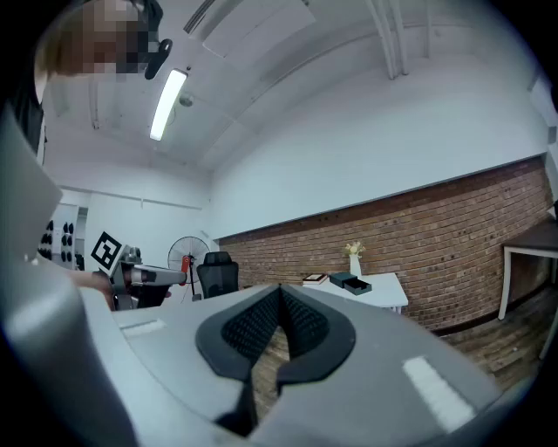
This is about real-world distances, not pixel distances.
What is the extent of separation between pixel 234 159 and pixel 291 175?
5.070 feet

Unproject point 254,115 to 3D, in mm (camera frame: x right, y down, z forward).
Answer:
(-439, -1711, 1763)

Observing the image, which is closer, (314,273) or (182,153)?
(314,273)

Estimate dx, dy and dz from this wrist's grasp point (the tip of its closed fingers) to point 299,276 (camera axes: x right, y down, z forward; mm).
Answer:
(227, 610, 1422)

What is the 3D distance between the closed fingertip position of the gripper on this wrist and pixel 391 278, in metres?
1.22

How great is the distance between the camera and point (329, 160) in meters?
1.27

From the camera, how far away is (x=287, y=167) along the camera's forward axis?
5.261 feet

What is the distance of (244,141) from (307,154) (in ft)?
5.04

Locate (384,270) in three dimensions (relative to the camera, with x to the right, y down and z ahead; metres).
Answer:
(0.951, 0.444, 0.989)

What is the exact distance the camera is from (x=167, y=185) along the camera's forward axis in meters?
2.24

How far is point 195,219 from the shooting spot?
8.572 ft

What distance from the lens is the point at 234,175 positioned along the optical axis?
92.81 inches

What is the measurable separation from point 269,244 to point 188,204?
6.951 feet

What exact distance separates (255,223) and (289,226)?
0.50 m

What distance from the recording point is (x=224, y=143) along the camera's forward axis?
2.26 metres

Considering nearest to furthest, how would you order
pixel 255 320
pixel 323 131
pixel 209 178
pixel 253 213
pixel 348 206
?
pixel 255 320
pixel 348 206
pixel 323 131
pixel 253 213
pixel 209 178

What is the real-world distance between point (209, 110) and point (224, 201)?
1634 mm

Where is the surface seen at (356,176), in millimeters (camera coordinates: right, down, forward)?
(696, -420, 1097)

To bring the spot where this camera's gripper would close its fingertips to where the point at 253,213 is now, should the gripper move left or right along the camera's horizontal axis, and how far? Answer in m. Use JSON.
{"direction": "left", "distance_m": 0.410}

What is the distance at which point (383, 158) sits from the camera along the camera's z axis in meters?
0.95

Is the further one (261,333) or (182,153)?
(182,153)

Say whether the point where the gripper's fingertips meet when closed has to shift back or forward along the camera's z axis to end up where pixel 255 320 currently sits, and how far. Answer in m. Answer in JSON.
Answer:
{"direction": "back", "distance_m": 0.036}

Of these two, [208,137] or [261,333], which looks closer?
[261,333]

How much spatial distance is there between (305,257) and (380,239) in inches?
32.42

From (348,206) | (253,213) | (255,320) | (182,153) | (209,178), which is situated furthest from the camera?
(209,178)

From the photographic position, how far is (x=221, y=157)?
2.64 metres

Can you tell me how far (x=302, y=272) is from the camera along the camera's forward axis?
1511mm
